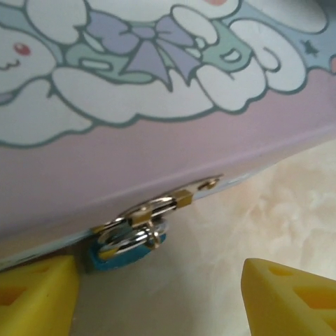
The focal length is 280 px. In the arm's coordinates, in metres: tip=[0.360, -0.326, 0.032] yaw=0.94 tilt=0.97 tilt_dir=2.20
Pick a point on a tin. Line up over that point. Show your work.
Tin: at (150, 154)
Where the gripper would land: (144, 274)
Offset right in the picture ≈ -0.024 m (as if seen from straight overhead; perspective puts the point's pixel right of the landing spot)
Offset up in the picture ≈ 0.013 m
Picture right, in the arm's axes = (cos(yaw), sin(yaw)) = (cos(0.94), sin(0.94)) = (0.590, 0.808)
Picture up, in the arm's axes = (-sin(yaw), cos(yaw)) = (-0.808, 0.590)
Move = offset right × picture right + offset up × picture up = -0.024 × (0.590, 0.808) + 0.013 × (-0.808, 0.590) = (-0.025, -0.012) m
Target = tip + move = (0.360, -0.326) + (-0.025, -0.012) = (0.335, -0.338) m
Length of the move = √((-0.025)² + (-0.012)²) = 0.028 m
Lined up before the move (within 0.02 m)? 0.028 ≥ 0.02, so no
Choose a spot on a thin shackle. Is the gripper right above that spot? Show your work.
Thin shackle: at (123, 236)
Where the gripper would land: (144, 274)
Offset right in the picture ≈ -0.016 m
Offset up in the picture ≈ 0.008 m
Picture right, in the arm's axes = (cos(yaw), sin(yaw)) = (cos(0.94), sin(0.94)) = (0.590, 0.808)
Picture up, in the arm's axes = (-sin(yaw), cos(yaw)) = (-0.808, 0.590)
Move = offset right × picture right + offset up × picture up = -0.016 × (0.590, 0.808) + 0.008 × (-0.808, 0.590) = (-0.016, -0.008) m
Target = tip + move = (0.360, -0.326) + (-0.016, -0.008) = (0.344, -0.334) m
Length of the move = √((-0.016)² + (-0.008)²) = 0.018 m
Lined up (within 0.02 m)? 0.018 < 0.02, so yes
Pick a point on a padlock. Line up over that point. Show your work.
Padlock: at (120, 257)
Where the gripper would land: (144, 274)
Offset right in the picture ≈ -0.013 m
Offset up in the picture ≈ 0.004 m
Picture right, in the arm's axes = (cos(yaw), sin(yaw)) = (cos(0.94), sin(0.94)) = (0.590, 0.808)
Picture up, in the arm's axes = (-sin(yaw), cos(yaw)) = (-0.808, 0.590)
Move = offset right × picture right + offset up × picture up = -0.013 × (0.590, 0.808) + 0.004 × (-0.808, 0.590) = (-0.011, -0.008) m
Target = tip + move = (0.360, -0.326) + (-0.011, -0.008) = (0.349, -0.334) m
Length of the move = √((-0.011)² + (-0.008)²) = 0.014 m
Lined up before the move (within 0.02 m)? 0.014 < 0.02, so yes
